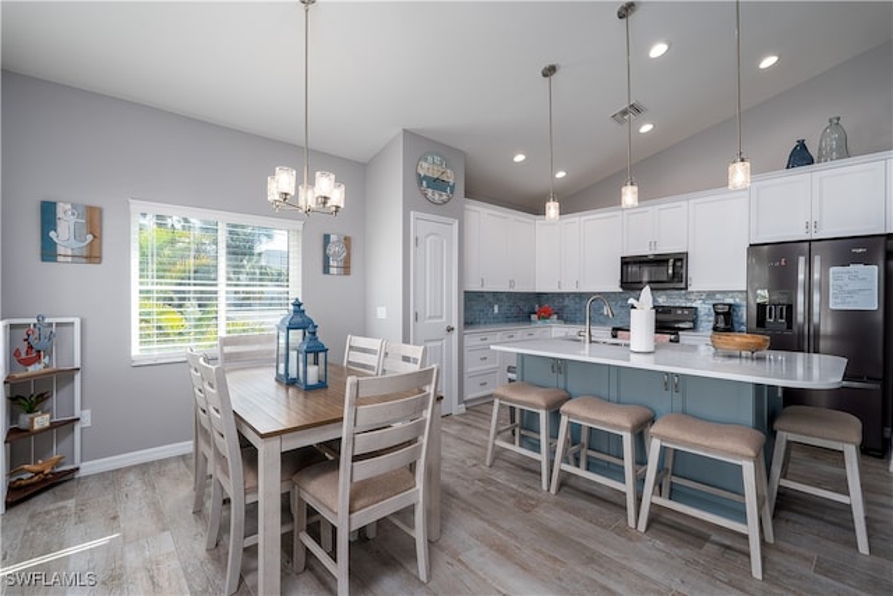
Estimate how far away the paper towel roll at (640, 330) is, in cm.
238.9
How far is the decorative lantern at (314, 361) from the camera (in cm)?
212.7
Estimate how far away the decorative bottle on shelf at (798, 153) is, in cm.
357.2
